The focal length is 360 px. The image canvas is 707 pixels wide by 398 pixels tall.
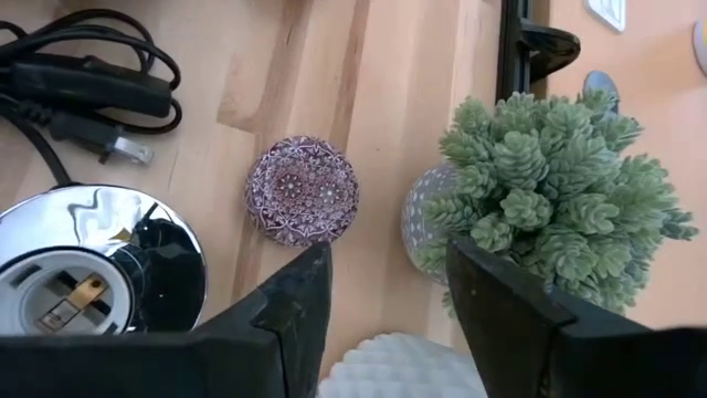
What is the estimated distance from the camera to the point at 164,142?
0.199m

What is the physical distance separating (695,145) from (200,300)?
2.246 ft

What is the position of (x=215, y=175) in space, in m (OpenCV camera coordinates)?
(-0.079, -0.014, 0.210)

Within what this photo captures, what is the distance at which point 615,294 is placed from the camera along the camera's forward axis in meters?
0.170

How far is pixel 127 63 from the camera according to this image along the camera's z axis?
7.58 inches

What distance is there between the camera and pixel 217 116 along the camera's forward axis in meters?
0.213

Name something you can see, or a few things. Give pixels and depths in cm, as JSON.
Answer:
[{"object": "purple disc", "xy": [301, 188], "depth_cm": 19.3}, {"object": "potted plant", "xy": [541, 188], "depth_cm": 16.7}]

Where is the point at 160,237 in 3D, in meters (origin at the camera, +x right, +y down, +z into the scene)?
(-0.096, 0.019, 0.179)

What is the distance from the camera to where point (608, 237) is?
0.524ft

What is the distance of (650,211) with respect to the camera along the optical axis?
151 mm

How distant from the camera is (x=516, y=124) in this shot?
18.8cm

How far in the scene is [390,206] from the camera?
263 mm

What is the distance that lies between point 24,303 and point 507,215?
0.612ft

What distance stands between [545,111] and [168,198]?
210 mm

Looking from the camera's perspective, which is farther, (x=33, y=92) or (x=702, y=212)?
(x=702, y=212)

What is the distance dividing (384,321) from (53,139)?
217 millimetres

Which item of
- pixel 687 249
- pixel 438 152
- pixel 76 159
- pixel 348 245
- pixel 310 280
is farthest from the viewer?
pixel 687 249

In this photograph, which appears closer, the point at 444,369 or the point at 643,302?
the point at 444,369
